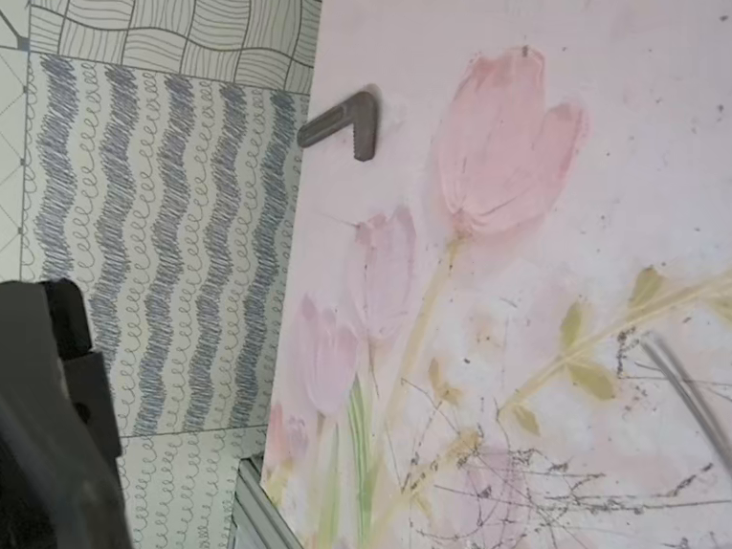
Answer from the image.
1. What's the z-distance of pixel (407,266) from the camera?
492 mm.
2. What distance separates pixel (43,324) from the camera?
123 mm.
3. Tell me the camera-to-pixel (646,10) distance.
348 mm.
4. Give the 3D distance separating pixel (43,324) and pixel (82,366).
34 mm.
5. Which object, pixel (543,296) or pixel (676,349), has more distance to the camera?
Pixel (543,296).
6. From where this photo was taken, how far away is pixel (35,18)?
511 mm.
